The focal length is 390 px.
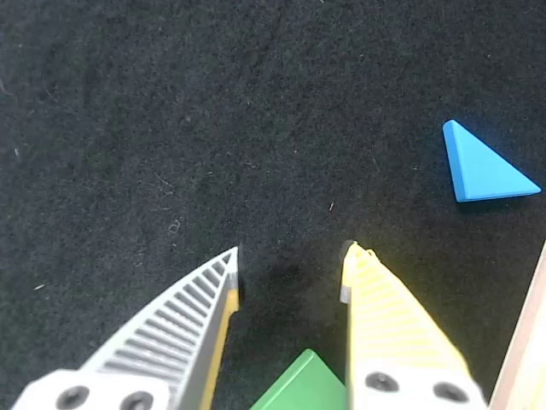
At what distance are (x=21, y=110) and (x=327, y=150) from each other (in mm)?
125

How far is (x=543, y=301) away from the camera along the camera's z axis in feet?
0.515

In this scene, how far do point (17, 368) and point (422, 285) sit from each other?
0.520 ft

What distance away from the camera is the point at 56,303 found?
14.6 cm

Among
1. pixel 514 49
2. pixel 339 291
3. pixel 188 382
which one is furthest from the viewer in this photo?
pixel 514 49

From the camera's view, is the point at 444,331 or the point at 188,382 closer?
the point at 188,382

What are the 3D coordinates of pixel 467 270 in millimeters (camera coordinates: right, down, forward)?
(84, 29, 161)

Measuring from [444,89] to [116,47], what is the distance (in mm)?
142

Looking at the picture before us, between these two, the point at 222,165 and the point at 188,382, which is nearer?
the point at 188,382

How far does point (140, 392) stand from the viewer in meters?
0.071

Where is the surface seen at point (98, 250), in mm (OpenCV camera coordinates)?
(-64, 19, 150)

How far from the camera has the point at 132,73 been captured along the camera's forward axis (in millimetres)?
162

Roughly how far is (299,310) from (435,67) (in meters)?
0.121

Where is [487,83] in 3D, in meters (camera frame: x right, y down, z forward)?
(0.100, -0.052, 0.174)

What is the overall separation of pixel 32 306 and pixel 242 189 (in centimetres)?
9.0

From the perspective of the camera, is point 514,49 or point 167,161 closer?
point 167,161

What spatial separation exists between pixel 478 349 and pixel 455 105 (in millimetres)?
103

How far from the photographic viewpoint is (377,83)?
0.170m

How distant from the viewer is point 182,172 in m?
0.157

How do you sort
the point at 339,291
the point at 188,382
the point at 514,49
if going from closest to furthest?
the point at 188,382, the point at 339,291, the point at 514,49

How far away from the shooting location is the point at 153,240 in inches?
5.99

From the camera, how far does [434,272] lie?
0.160 metres

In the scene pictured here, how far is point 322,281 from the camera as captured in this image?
15.5 centimetres
